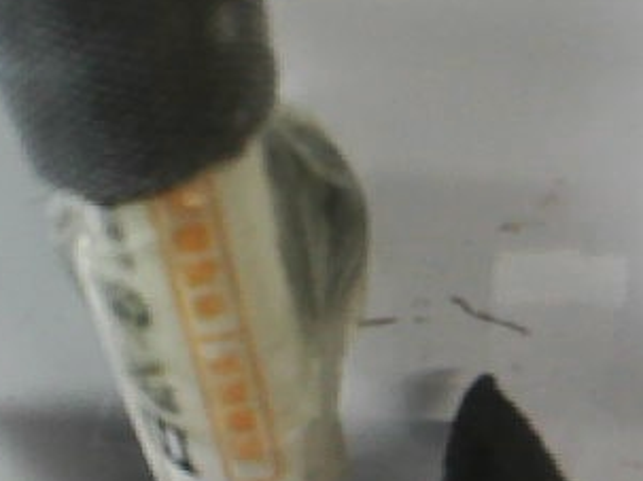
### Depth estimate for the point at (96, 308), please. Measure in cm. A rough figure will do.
9

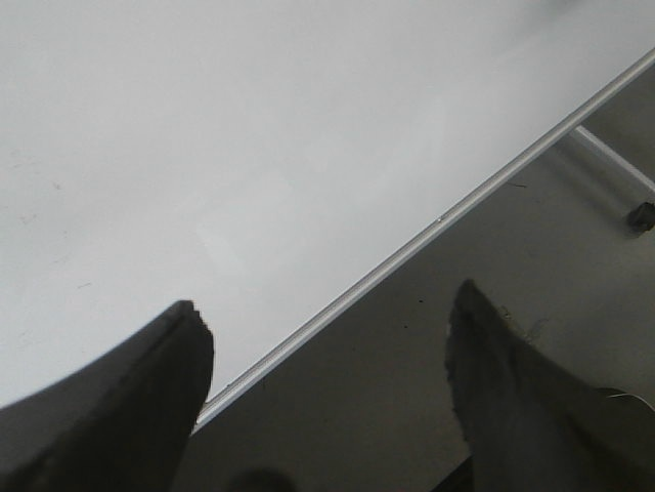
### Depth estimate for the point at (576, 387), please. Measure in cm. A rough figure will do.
8

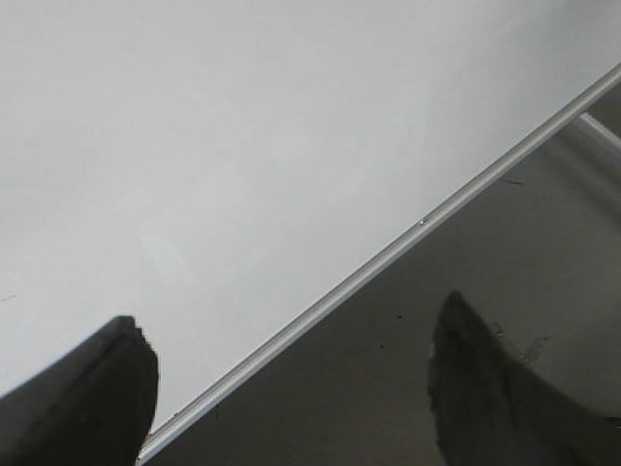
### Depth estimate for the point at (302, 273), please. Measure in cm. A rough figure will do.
43

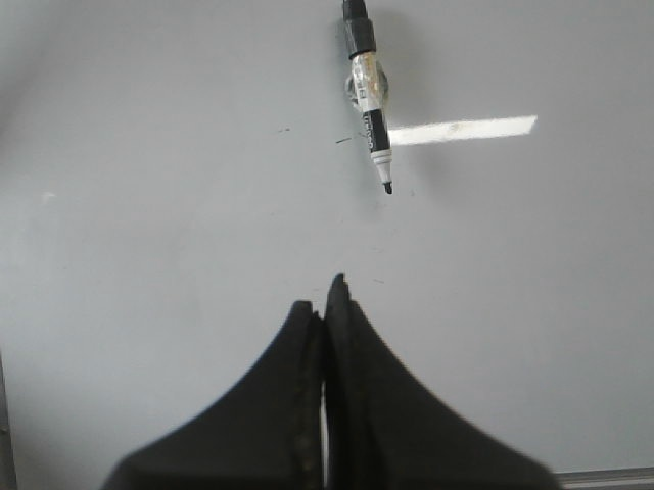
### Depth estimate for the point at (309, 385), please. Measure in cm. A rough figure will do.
9

